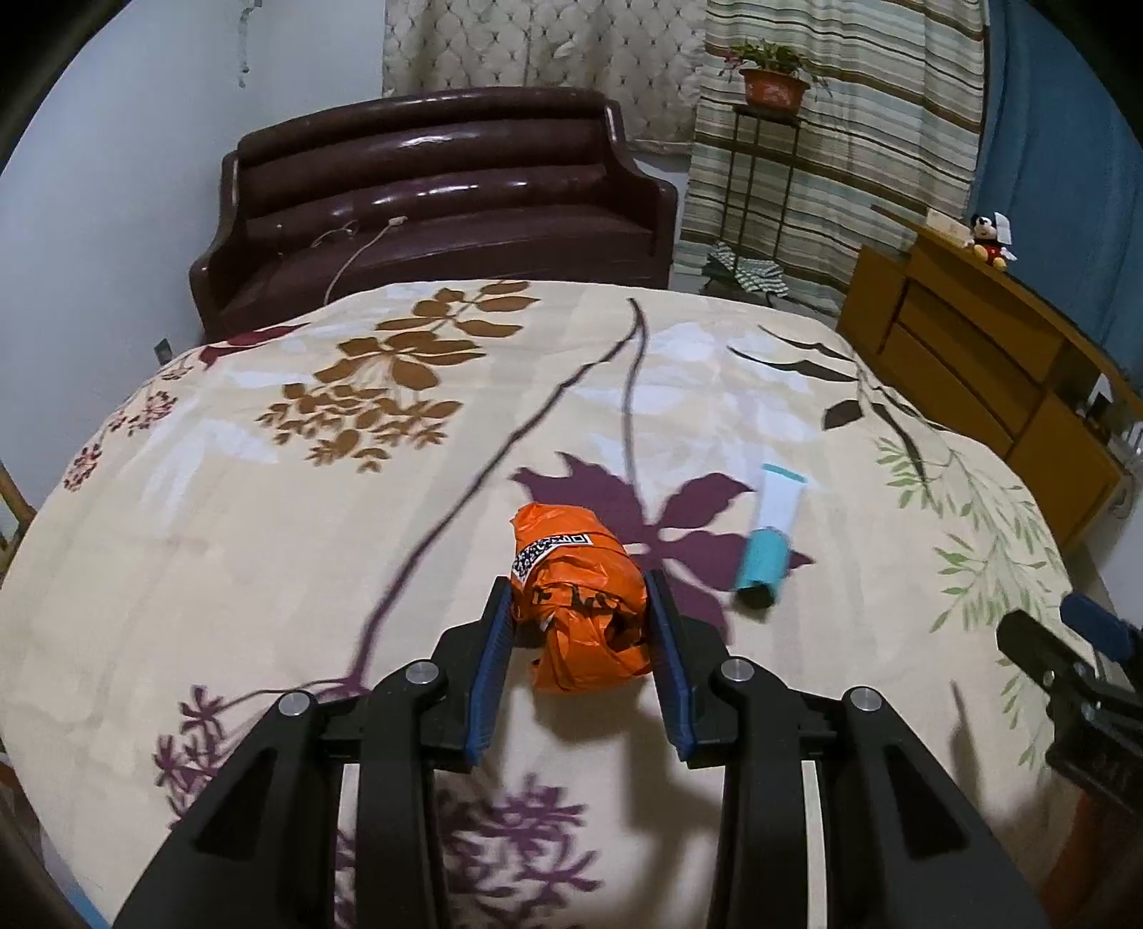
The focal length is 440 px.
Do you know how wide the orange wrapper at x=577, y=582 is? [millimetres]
33 mm

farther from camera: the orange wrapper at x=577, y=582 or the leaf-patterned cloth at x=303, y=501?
the leaf-patterned cloth

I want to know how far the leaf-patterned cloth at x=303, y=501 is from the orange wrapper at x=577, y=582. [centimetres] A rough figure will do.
15 cm

